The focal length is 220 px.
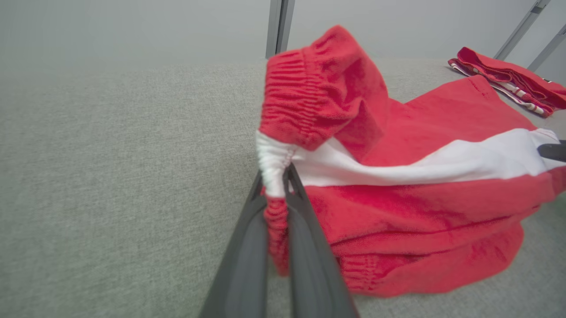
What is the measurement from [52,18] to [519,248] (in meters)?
0.770

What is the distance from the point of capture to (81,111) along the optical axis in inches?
7.54

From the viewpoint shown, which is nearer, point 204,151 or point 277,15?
point 204,151

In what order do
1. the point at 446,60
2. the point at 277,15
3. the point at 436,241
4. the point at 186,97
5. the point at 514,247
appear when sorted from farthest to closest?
the point at 277,15 > the point at 446,60 > the point at 186,97 > the point at 514,247 > the point at 436,241

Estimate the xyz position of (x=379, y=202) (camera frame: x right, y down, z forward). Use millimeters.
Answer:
(55, 28, 121)

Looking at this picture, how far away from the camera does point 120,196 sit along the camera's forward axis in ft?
0.445

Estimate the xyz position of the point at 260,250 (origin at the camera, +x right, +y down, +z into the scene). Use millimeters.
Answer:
(-6, 28, 62)

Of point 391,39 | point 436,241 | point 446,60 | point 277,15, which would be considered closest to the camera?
point 436,241

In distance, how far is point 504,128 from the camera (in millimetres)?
183

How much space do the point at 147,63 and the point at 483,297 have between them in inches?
27.10

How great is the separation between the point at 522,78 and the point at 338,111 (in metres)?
0.455

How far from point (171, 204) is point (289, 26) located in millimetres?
596

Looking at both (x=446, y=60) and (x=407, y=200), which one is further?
(x=446, y=60)

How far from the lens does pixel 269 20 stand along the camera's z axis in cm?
55.8

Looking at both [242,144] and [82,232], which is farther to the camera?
[242,144]

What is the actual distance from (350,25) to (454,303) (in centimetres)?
70.1

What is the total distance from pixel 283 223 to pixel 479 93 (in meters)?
0.276

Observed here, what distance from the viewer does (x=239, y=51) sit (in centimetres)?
58.4

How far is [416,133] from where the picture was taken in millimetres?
171

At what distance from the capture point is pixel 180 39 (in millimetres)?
518

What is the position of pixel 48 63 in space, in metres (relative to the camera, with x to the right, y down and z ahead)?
(-0.522, -0.199, 0.459)

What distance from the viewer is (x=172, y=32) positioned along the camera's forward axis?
502 millimetres

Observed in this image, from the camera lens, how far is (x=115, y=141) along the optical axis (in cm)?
16.7
